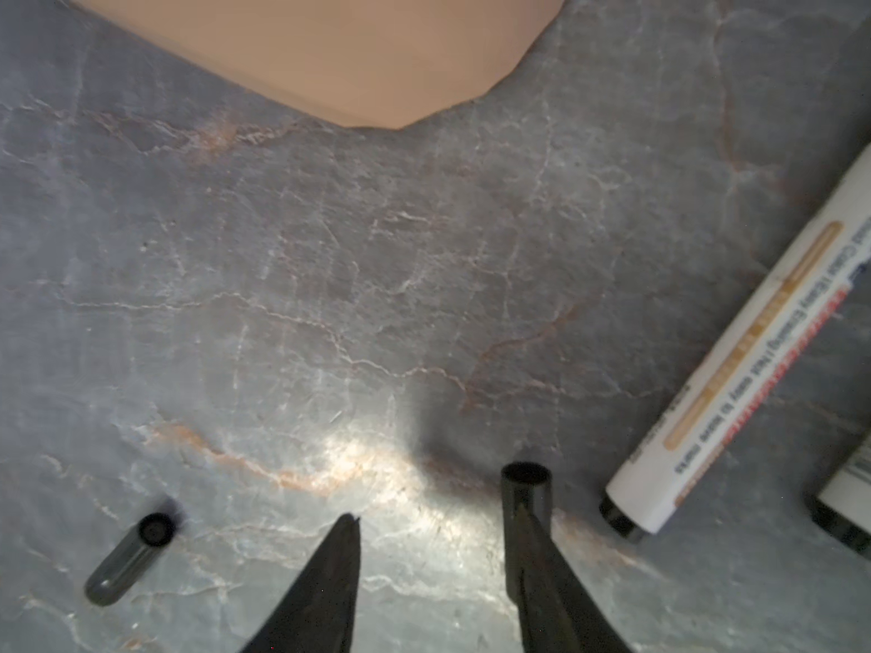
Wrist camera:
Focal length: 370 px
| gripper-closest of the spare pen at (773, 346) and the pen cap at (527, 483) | The pen cap |
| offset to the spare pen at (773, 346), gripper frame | Right 78 mm, up 44 mm and forward 11 mm |
